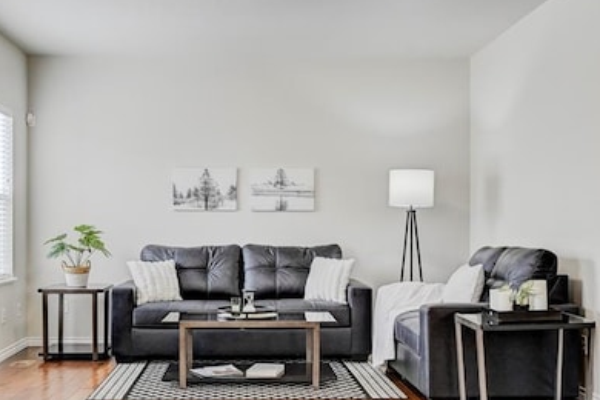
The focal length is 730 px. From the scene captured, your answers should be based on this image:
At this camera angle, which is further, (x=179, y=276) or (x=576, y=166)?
(x=179, y=276)

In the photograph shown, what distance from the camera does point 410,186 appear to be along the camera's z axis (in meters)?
6.33

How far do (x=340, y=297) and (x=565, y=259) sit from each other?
1782mm

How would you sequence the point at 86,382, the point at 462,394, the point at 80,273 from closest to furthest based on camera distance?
1. the point at 462,394
2. the point at 86,382
3. the point at 80,273

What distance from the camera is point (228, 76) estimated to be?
6854 millimetres

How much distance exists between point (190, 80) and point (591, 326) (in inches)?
165

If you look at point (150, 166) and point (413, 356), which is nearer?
point (413, 356)

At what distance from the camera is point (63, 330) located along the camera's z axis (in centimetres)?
653

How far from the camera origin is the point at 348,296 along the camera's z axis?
5871mm

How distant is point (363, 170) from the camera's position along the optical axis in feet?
22.9

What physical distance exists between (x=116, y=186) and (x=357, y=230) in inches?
90.4

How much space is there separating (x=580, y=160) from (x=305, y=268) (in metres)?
2.51

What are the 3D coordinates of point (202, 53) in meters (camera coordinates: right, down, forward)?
(-0.88, -1.31, 6.56)

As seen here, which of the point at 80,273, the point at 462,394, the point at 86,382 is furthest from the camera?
the point at 80,273

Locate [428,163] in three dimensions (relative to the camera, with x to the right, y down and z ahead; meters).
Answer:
(1.20, -0.34, 7.03)

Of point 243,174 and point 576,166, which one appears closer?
point 576,166

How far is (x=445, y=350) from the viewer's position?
445 cm

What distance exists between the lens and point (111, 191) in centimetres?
670

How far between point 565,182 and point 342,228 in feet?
7.73

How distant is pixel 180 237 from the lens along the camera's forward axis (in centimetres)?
675

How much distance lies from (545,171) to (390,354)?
1.70 metres

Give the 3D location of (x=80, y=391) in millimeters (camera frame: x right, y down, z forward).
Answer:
(-1465, 1281, 4737)

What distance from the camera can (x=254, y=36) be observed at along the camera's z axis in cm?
602
